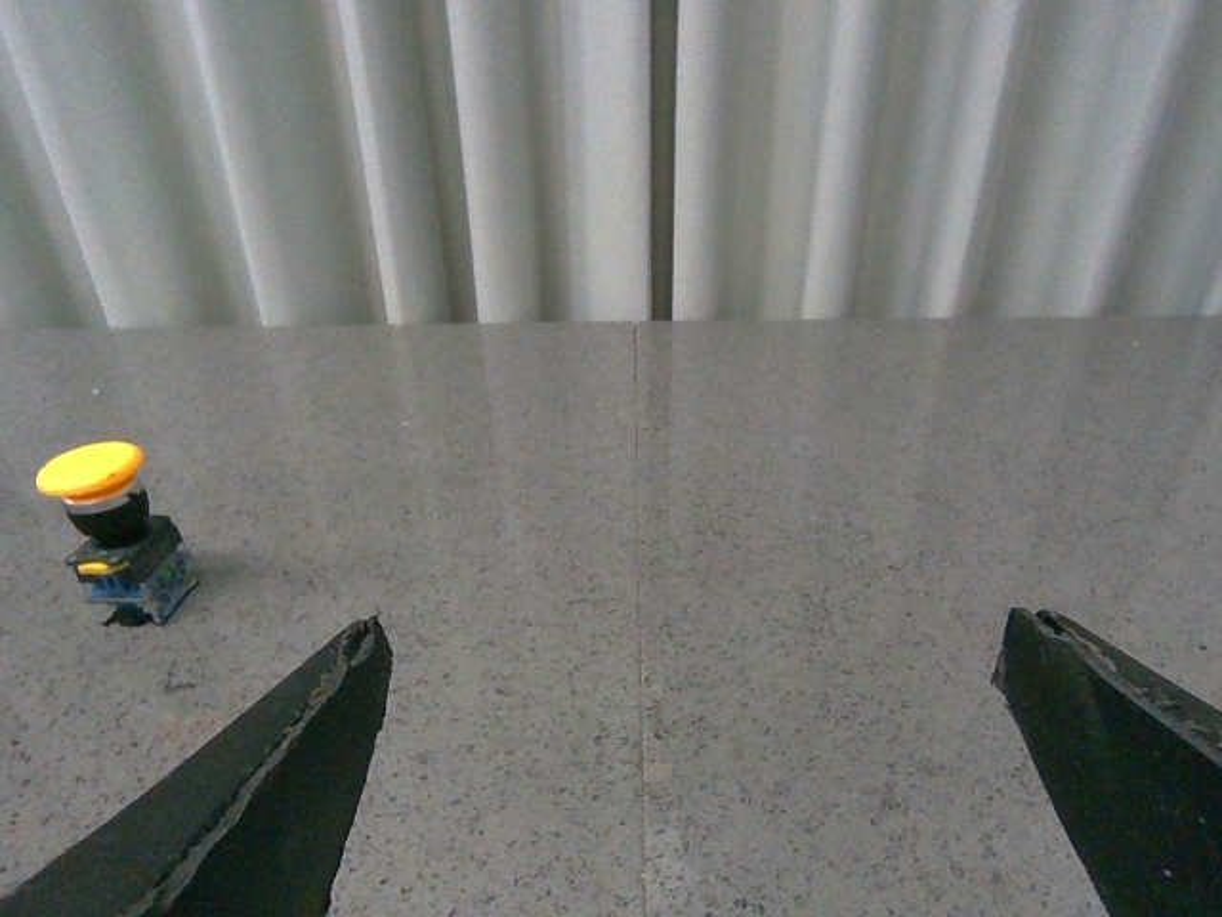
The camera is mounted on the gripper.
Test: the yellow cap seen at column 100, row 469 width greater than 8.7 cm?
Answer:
No
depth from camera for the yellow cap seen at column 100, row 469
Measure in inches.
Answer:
12.0 in
